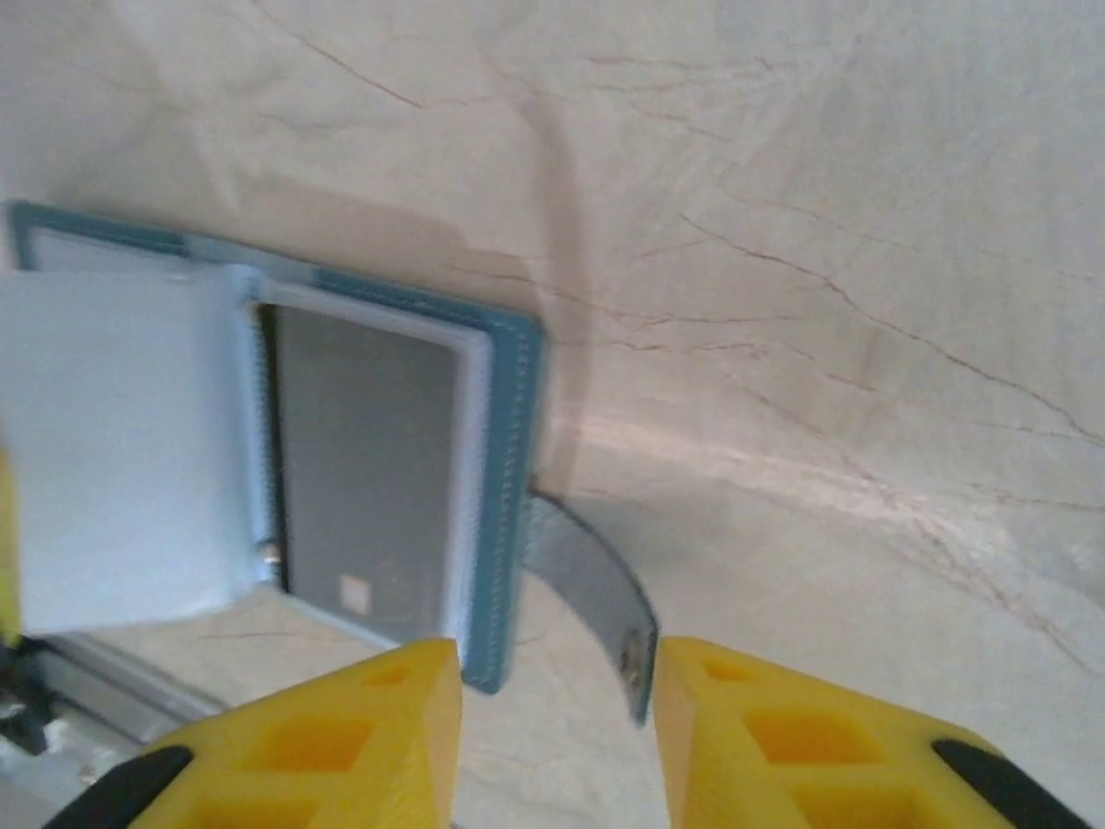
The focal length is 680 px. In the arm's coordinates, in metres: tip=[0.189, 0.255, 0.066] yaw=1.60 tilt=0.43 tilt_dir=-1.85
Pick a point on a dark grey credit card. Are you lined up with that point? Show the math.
Dark grey credit card: pixel (363, 441)
Spot straight below the gripper: (663, 498)
Error right in the image ~ -0.070 m
Error up in the image ~ 0.006 m
Image right, in the arm's axes = (cos(yaw), sin(yaw)) = (cos(1.60), sin(1.60)) = (-0.029, 1.000)
Image up, in the arm's axes = (-sin(yaw), cos(yaw)) = (-1.000, -0.029)
Move = error right * image right + error up * image up = -0.070 * (-0.029, 1.000) + 0.006 * (-1.000, -0.029) = (-0.004, -0.070) m
New position = tip + move = (0.189, 0.255) + (-0.004, -0.070) = (0.185, 0.185) m
Distance to move = sqrt((-0.004)**2 + (-0.070)**2) = 0.070 m
Lined up (within 0.02 m)? 0.070 >= 0.02, so no
